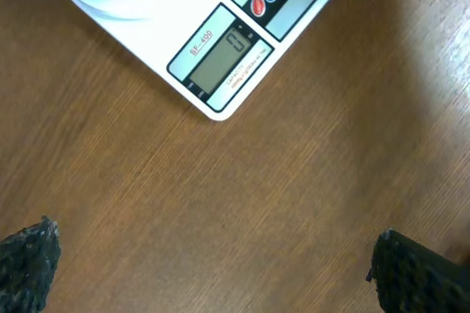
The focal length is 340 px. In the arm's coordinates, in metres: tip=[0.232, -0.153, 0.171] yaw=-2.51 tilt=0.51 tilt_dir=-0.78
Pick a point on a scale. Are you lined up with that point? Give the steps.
Scale: at (208, 23)
Where the gripper would land: (239, 179)
Error right in the picture ≈ -0.024 m
Error up in the picture ≈ 0.122 m
Picture right, in the arm's axes = (cos(yaw), sin(yaw)) = (cos(-2.51), sin(-2.51)) = (-0.807, -0.590)
Picture up, in the arm's axes = (-sin(yaw), cos(yaw)) = (0.590, -0.807)
Move = error right * picture right + error up * picture up = -0.024 * (-0.807, -0.590) + 0.122 * (0.590, -0.807) = (0.091, -0.084) m
Goal = tip + move = (0.232, -0.153) + (0.091, -0.084) = (0.323, -0.237) m
Length of the move = sqrt(0.091^2 + (-0.084)^2) = 0.124 m
Lined up (within 0.02 m)? 0.124 >= 0.02, so no
